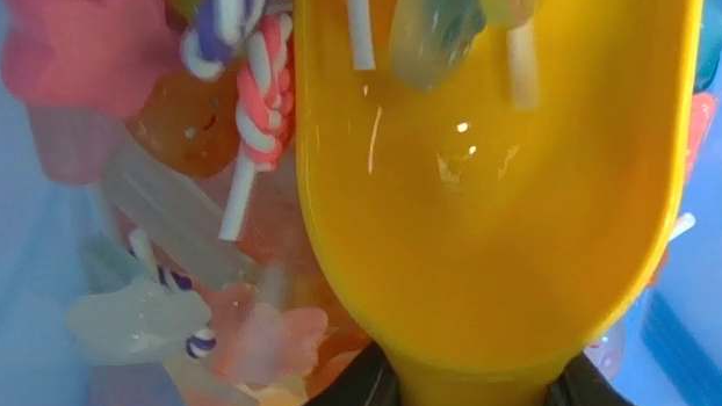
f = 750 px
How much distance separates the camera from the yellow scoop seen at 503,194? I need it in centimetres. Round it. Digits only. 12
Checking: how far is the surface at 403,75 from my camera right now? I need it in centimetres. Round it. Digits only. 12
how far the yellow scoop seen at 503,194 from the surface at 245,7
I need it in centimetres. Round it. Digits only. 5
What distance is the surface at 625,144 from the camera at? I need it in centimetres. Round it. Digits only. 11
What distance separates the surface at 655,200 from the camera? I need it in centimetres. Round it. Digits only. 11
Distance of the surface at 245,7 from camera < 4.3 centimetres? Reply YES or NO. NO.
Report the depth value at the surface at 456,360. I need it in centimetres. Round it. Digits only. 10
